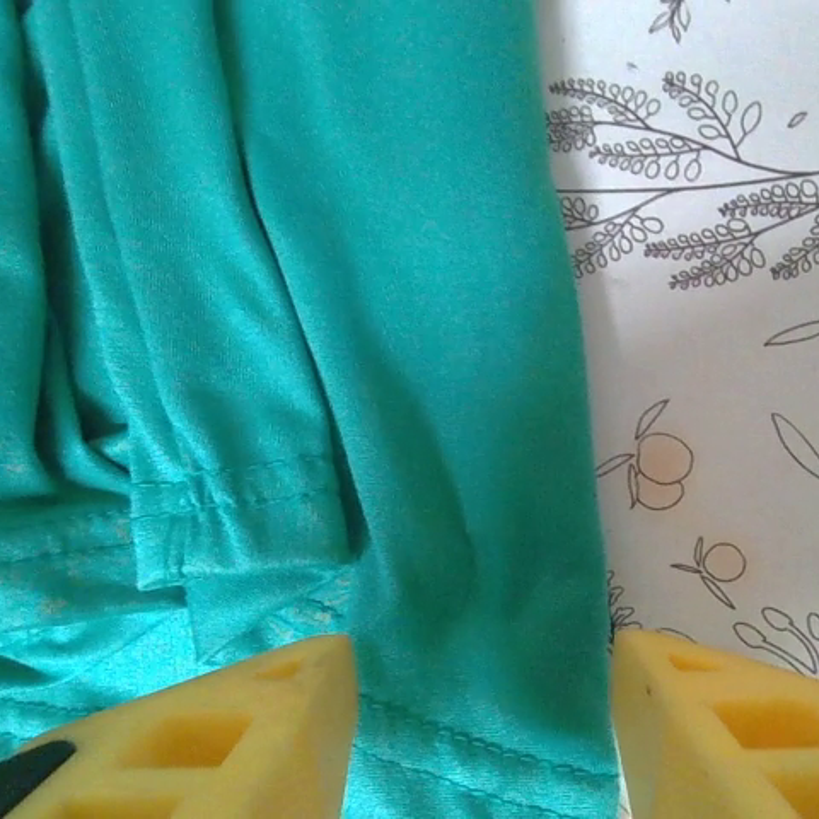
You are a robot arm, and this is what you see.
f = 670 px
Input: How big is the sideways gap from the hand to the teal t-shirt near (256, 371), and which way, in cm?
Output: left 4.1 centimeters
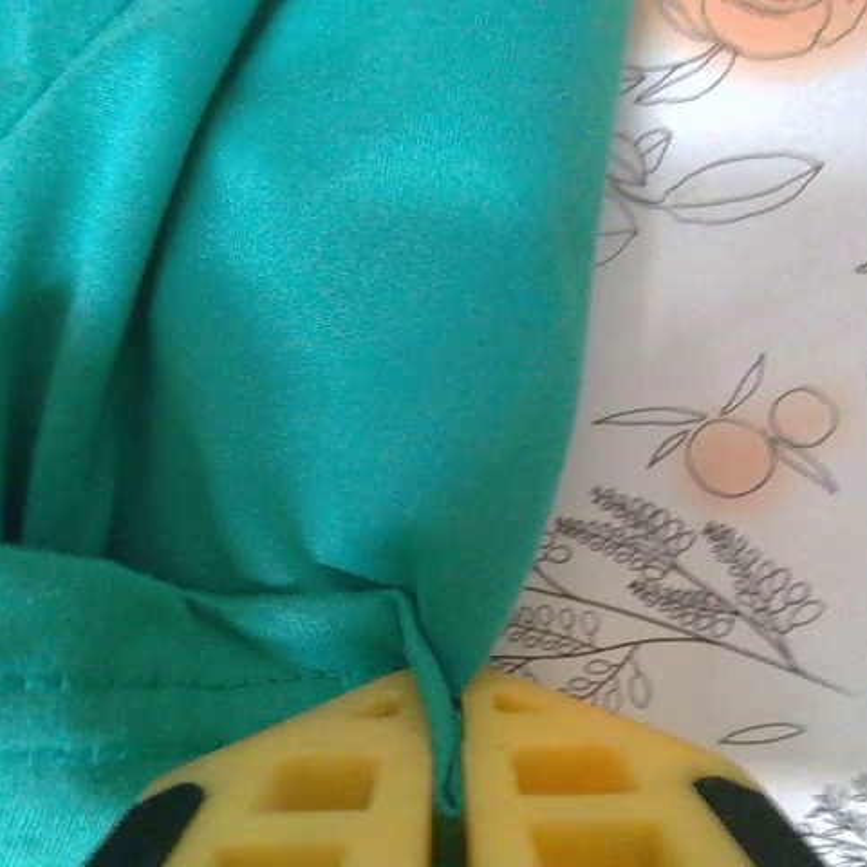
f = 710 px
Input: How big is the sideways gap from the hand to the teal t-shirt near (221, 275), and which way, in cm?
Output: left 3.1 centimeters
